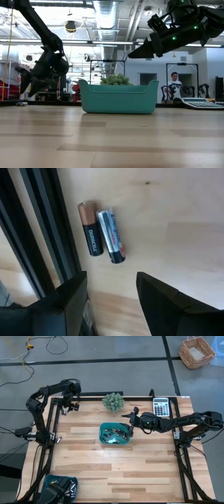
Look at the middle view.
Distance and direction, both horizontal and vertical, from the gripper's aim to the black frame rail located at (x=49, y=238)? Left: 0.060 meters; up: 0.018 meters.
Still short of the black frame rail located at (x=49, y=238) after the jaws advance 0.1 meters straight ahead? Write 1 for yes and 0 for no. 0
